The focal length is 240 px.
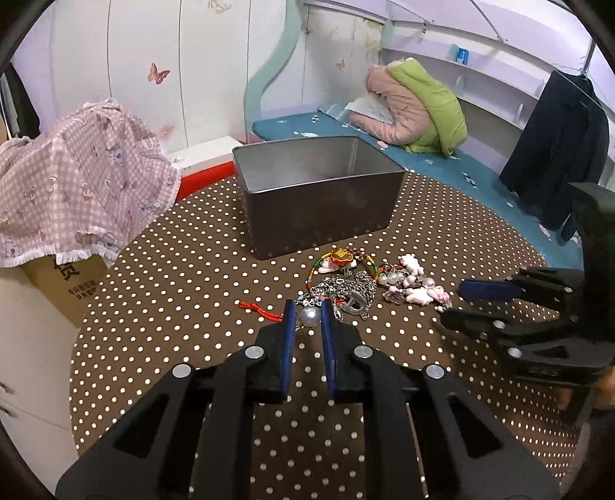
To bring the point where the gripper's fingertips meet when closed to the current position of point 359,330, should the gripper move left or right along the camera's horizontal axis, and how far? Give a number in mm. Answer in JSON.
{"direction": "right", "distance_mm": 38}

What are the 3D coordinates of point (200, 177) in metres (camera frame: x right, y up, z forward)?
(-0.516, 0.340, 1.022)

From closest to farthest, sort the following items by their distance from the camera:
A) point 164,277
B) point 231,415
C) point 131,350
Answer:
point 231,415
point 131,350
point 164,277

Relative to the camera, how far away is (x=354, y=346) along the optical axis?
0.277 feet

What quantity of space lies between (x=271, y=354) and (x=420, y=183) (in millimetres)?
330

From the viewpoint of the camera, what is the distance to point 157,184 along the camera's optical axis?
0.889 metres

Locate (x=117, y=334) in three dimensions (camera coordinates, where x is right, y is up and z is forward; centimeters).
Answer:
(-15.5, -7.1, 13.7)

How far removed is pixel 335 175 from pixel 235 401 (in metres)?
0.268

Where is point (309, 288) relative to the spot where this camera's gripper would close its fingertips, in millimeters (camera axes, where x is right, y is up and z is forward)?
(2, 3, 51)

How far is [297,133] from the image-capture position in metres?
1.184

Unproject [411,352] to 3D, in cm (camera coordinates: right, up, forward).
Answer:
(7.6, -7.6, 14.7)

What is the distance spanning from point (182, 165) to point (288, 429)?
1.199 meters

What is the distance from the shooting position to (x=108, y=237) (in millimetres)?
494

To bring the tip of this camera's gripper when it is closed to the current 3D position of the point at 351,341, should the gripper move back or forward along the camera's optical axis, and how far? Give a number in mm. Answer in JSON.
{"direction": "back", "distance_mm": 43}

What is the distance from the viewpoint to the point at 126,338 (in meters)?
0.136

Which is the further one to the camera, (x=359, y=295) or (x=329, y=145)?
(x=329, y=145)

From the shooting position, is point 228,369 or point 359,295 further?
point 359,295

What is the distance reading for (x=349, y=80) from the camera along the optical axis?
1448 mm

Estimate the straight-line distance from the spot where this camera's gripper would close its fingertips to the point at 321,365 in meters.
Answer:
0.045

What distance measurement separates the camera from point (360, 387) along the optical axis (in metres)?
0.065

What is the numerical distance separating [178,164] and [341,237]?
3.660 feet

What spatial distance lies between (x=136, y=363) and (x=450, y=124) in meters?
1.481

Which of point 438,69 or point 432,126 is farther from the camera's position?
point 438,69

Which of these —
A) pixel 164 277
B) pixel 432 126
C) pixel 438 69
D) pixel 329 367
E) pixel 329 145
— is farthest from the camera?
pixel 438 69

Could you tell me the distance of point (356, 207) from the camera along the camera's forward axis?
0.659ft

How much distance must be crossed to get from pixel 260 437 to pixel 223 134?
4.916 ft

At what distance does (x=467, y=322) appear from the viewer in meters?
0.131
